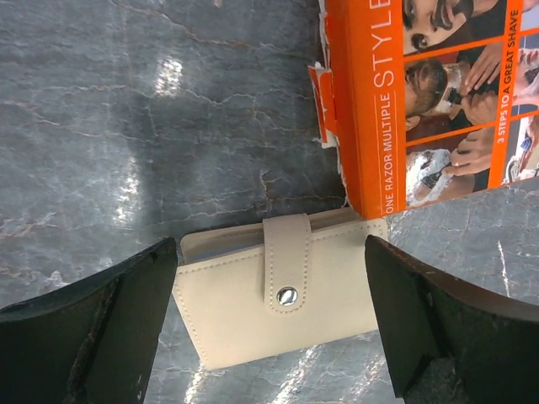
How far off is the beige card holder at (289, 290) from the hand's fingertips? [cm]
2.4 cm

